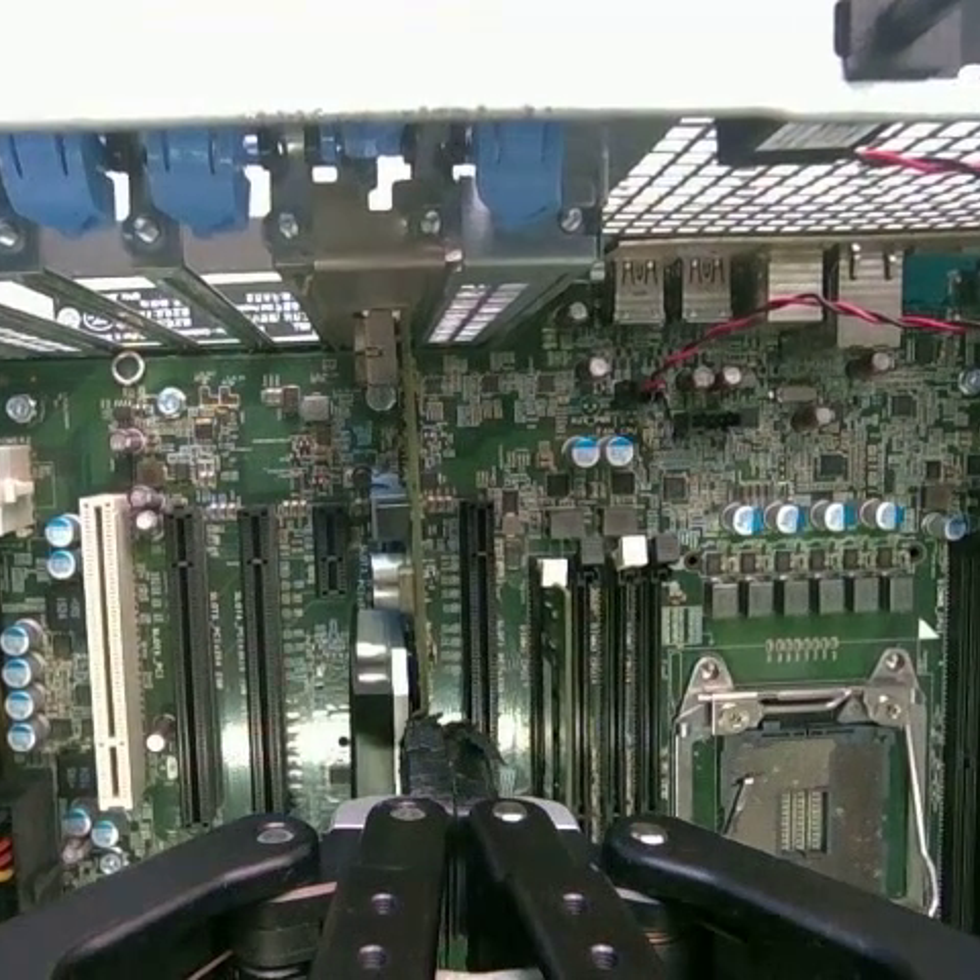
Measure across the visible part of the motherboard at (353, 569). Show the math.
Physical span ~ 27.5 cm
Edge pixels: (1, 558), (950, 588)
Apparent span = sqrt((950 - 1)**2 + (588 - 558)**2) = 949 px
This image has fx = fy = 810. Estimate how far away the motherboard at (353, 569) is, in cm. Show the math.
Depth = focal length * physical span / apparent span = 810 * 27.5 / 949 = 23.5 cm
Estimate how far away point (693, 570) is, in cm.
23.2
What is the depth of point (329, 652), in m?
0.23
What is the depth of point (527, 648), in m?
0.23
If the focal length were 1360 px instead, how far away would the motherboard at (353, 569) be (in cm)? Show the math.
Depth = focal length * physical span / apparent span = 1360 * 27.5 / 949 = 39.4 cm
